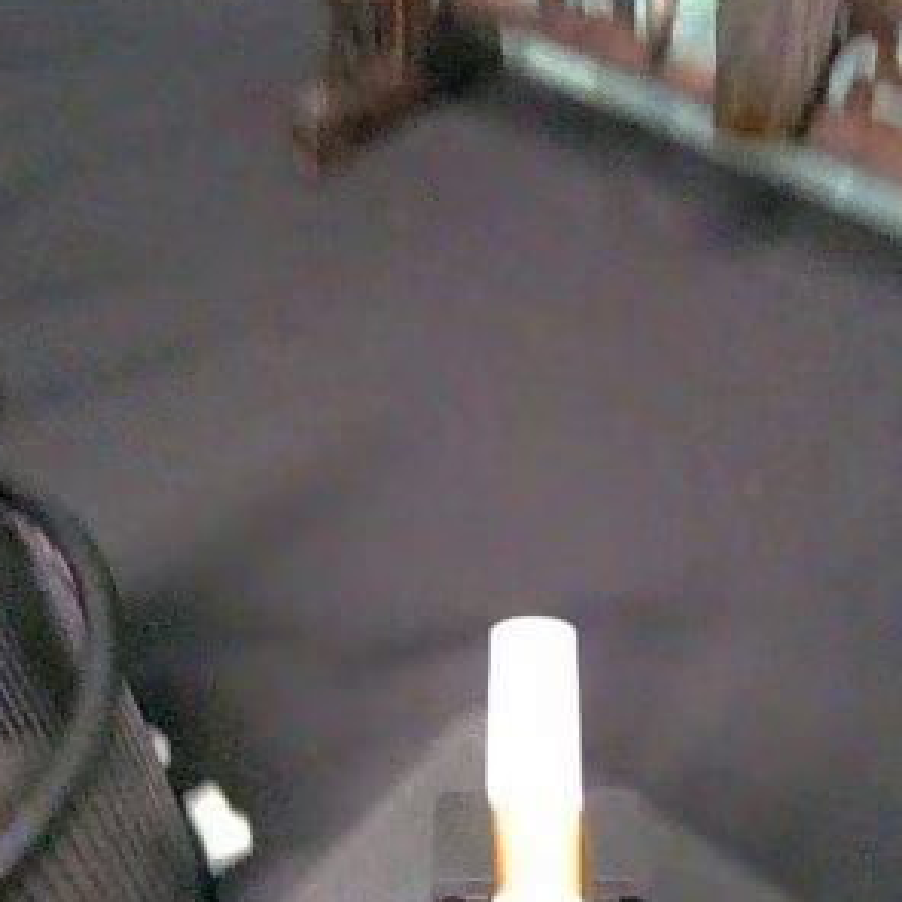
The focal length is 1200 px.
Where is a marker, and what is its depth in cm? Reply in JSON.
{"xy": [531, 778], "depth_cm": 15.4}
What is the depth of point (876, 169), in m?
0.331
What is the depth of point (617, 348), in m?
0.359
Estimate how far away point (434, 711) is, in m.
0.272
